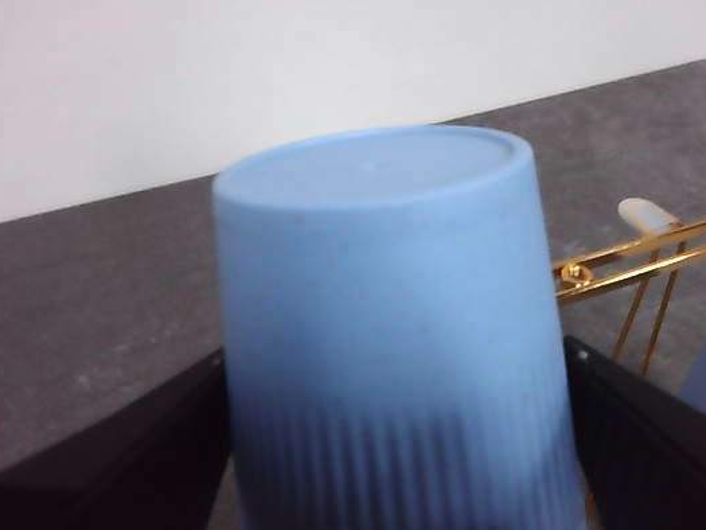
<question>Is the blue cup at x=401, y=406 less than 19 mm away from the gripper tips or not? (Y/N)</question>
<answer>N</answer>
